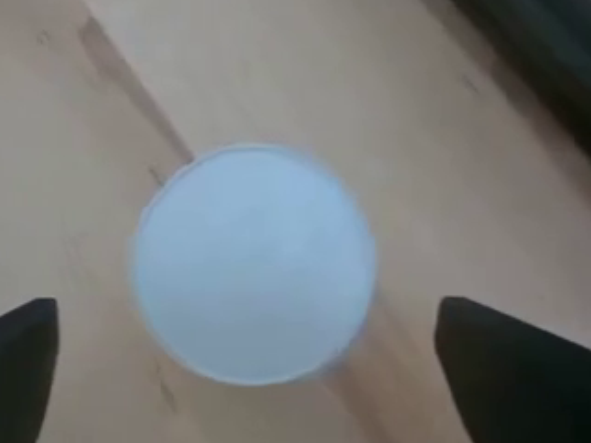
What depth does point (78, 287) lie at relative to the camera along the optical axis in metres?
0.172

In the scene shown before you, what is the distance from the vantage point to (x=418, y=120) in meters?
0.193

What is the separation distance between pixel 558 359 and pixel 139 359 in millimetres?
118

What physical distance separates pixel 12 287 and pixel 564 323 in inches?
6.35

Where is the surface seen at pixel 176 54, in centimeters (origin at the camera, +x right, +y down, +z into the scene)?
(-3.9, -5.4, 19.0)

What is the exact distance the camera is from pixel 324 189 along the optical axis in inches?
4.74

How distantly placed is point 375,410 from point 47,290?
0.333 ft

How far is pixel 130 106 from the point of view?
0.607 feet

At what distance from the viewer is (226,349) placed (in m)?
0.111

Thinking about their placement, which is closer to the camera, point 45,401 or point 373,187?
point 45,401

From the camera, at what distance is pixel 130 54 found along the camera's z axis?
189 mm

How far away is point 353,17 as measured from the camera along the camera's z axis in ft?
0.652

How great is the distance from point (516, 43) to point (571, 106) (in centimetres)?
2.5

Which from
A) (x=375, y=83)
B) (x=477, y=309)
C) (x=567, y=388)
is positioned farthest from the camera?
(x=375, y=83)

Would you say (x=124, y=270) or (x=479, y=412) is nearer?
(x=479, y=412)

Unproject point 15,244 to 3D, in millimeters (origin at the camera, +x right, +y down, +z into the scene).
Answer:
(-86, 7, 172)

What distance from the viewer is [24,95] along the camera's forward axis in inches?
7.18

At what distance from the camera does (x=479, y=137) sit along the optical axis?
7.64 inches

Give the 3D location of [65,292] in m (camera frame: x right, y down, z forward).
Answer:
(-0.069, 0.021, 0.171)

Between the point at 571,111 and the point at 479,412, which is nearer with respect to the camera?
the point at 479,412

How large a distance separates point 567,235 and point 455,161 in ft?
0.125

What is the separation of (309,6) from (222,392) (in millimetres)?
125

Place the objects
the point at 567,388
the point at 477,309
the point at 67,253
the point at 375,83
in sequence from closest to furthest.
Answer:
the point at 567,388 → the point at 477,309 → the point at 67,253 → the point at 375,83
